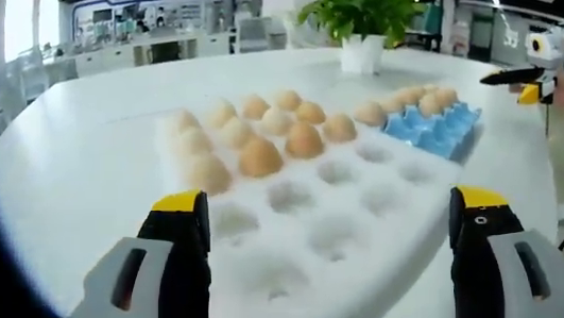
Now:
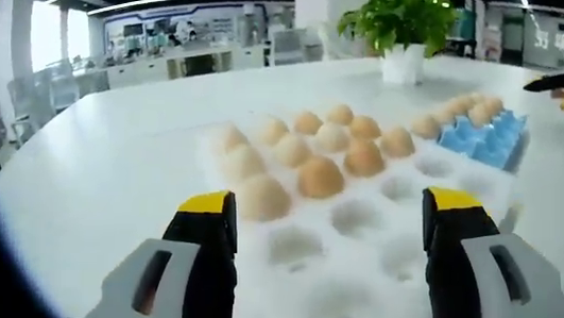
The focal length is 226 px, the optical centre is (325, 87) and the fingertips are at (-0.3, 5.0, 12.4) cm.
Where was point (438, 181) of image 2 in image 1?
[378, 167]
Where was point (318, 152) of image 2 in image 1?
[261, 135]
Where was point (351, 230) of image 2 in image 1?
[285, 208]
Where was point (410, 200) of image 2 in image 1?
[349, 183]
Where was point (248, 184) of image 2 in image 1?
[194, 163]
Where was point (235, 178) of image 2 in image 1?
[184, 158]
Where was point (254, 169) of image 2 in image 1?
[201, 150]
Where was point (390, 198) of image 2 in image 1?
[326, 180]
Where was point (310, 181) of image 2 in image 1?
[251, 161]
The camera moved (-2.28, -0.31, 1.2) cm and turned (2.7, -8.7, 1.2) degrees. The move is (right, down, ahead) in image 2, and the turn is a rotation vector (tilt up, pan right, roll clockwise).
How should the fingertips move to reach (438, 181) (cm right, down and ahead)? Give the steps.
Same point in image 1: (378, 167)
Lens distortion: too large to triangulate
Depth by eye: about 17.8 cm
Right of the camera: about 10.5 cm
Down from the camera: about 8.7 cm
Offset = (right, down, depth) - fingertips = (10.5, 8.7, 17.8) - (-0.3, 5.0, 12.4) = (10.8, 3.7, 5.4) cm
Between the fingers? no
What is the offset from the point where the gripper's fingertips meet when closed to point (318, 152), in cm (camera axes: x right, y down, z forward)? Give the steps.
Same point in image 1: (261, 135)
Lens distortion: too large to triangulate
Depth by eye: about 23.4 cm
Right of the camera: about -0.7 cm
Down from the camera: about 7.0 cm
Offset = (right, down, depth) - fingertips = (-0.7, 7.0, 23.4) - (-0.3, 5.0, 12.4) = (-0.4, 2.0, 11.0) cm
Between the fingers? no
